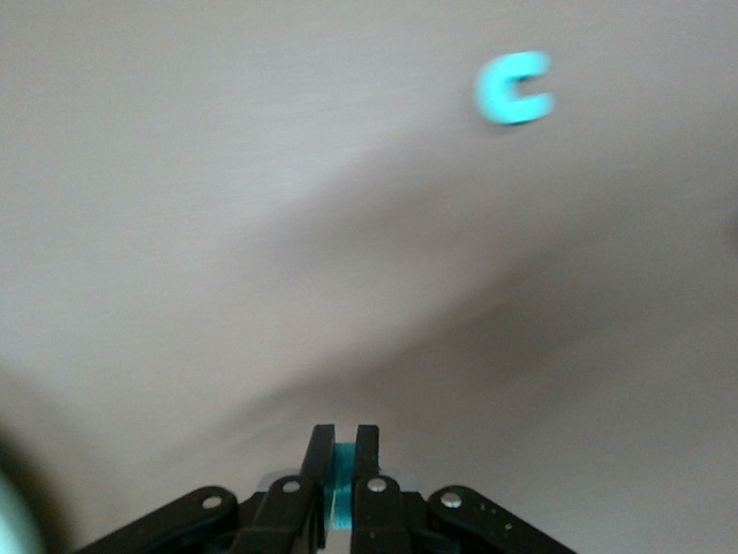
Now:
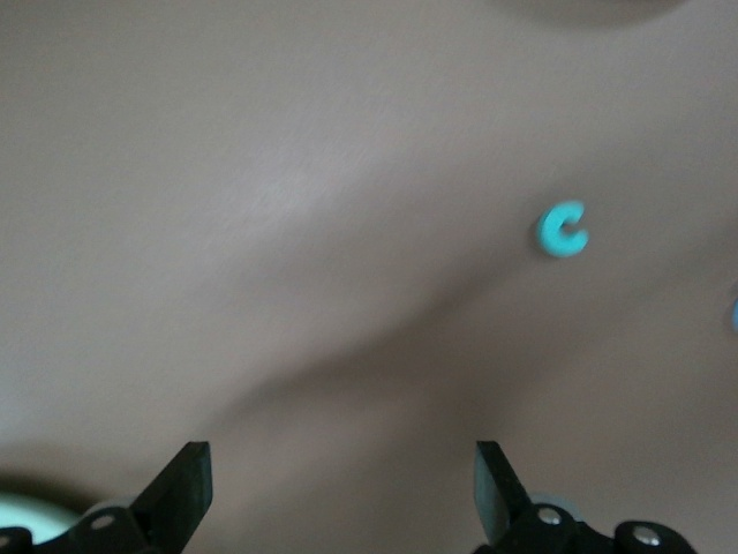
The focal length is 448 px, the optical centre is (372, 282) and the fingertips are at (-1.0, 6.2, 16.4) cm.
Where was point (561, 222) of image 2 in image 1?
[506, 75]
